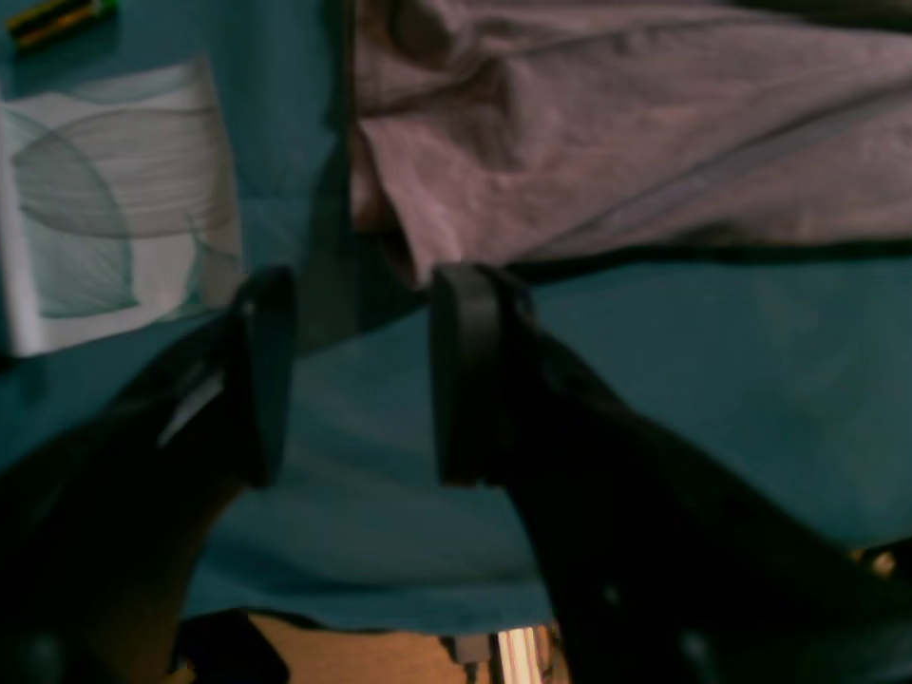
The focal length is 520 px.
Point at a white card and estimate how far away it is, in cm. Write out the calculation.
Location: (117, 203)
Opposite edges: (96, 82), (132, 329)
Apparent size = sqrt((132 - 96)^2 + (329 - 82)^2) = 250 px
True size: about 12.2 cm
Distance = focal length * true size / apparent size = 520 * 12.2 / 250 = 25.4 cm
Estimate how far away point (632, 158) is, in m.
0.232
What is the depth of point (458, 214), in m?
0.225
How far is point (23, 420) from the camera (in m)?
0.228
